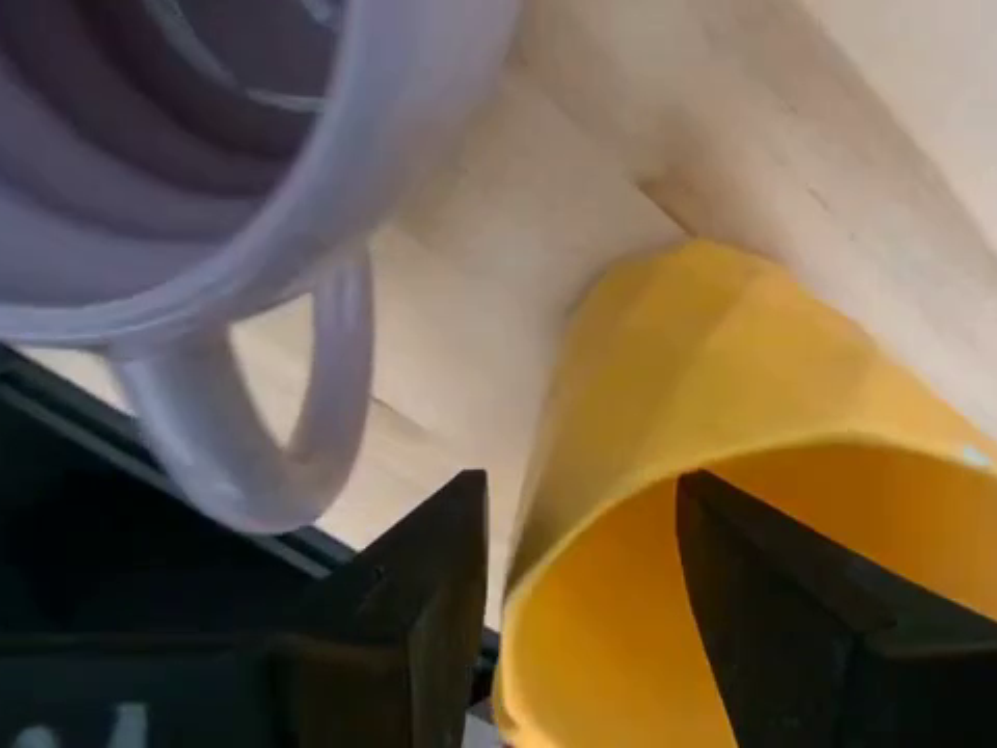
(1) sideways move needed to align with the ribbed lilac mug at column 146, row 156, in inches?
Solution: Around 2.9 in to the left.
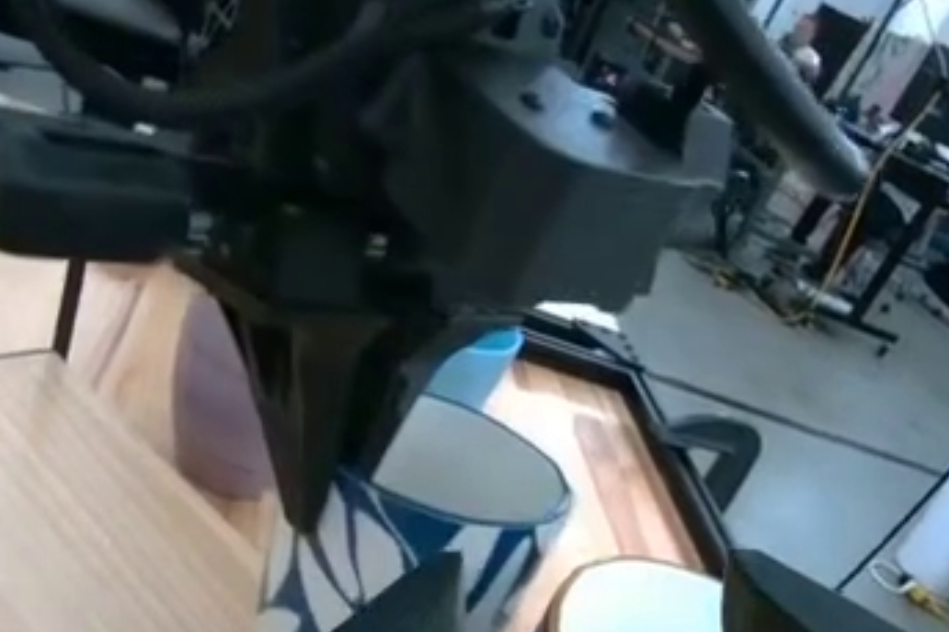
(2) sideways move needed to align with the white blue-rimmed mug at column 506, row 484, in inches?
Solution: Around 0.6 in to the left.
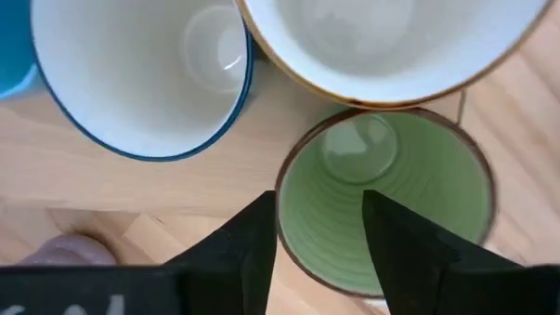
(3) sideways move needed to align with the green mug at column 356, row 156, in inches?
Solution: Around 1.3 in to the right.
